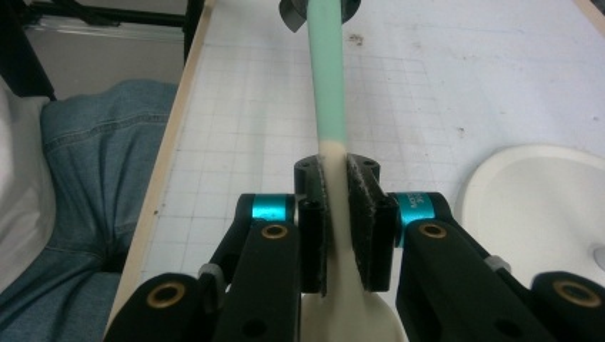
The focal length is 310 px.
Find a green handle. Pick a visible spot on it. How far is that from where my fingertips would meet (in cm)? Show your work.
Where the fingertips would meet: at (327, 188), depth ≈ 11.2 cm
Green handle: at (327, 86), depth ≈ 11.4 cm
Ahead = object depth - fingertip depth = 11.4 - 11.2 = 0.2 cm
Right of the fingertips ≈ 0.0 cm
Down from the fingertips ≈ -3.7 cm
Distance = sqrt(ahead^2 + right^2 + down^2) = sqrt(0.2^2 + 0.0^2 + (-3.7)^2) = 3.7 cm
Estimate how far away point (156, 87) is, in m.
0.372
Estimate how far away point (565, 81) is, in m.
0.348
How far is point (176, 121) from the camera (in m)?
0.270
